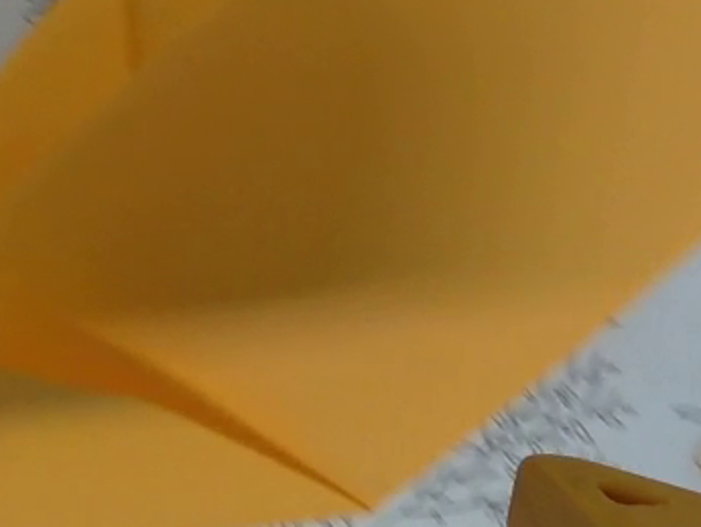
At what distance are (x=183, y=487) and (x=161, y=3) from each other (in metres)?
0.083

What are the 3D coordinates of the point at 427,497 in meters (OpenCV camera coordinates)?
(0.014, 0.045, 0.162)

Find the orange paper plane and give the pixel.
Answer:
(395,184)

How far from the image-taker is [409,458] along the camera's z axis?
15.3cm

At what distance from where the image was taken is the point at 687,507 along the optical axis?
84mm

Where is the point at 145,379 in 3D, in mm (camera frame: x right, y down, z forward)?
(-33, 19, 127)

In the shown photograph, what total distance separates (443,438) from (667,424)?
54mm

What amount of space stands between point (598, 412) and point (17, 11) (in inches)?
5.28

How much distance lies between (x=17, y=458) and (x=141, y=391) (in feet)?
0.077

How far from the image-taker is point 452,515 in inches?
6.50

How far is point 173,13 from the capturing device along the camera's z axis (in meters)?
0.125

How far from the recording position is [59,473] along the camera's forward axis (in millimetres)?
130

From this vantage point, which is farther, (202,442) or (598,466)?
(202,442)

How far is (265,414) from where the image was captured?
13.7 cm

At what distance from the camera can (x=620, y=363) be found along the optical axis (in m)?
0.172

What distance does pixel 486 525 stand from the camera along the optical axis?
0.553 feet
